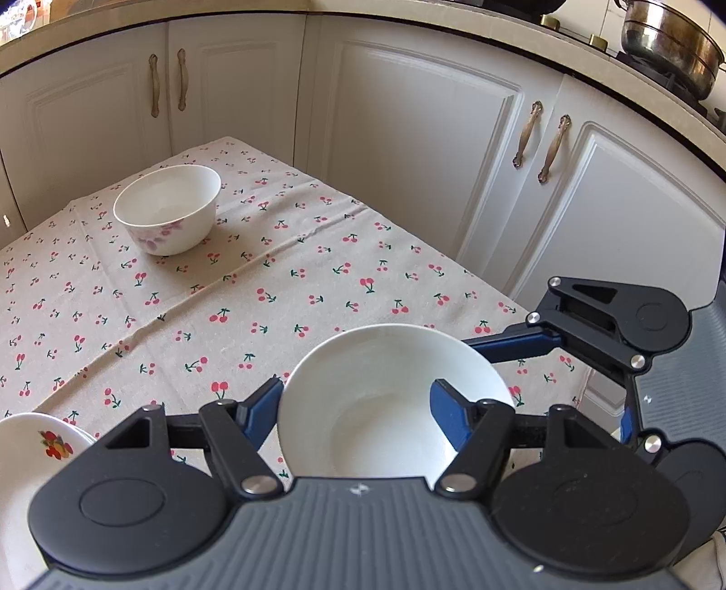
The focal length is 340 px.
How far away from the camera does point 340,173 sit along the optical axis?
2.858 feet

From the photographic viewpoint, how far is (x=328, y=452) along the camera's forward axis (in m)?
0.145

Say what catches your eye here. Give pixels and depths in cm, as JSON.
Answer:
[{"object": "cherry-print cloth", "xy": [272, 291], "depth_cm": 27.5}]

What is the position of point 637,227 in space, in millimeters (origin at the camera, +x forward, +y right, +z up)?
(434, 490, 137)

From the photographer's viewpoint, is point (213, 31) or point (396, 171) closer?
point (213, 31)

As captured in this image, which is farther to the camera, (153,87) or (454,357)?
(153,87)

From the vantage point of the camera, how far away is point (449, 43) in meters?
0.487

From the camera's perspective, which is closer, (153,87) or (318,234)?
(318,234)

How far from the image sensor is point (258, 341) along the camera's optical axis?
0.793 ft

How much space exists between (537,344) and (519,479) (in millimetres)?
115

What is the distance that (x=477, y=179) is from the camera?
634 mm

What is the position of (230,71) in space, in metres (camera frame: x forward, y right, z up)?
(0.595, -0.293, 0.531)

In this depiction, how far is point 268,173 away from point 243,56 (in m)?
0.466

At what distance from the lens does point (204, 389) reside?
20.8 centimetres

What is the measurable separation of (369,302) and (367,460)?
0.493ft

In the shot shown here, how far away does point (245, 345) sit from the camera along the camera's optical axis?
23.7 cm

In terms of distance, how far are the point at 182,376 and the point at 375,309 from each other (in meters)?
0.159

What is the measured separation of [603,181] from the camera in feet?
1.465
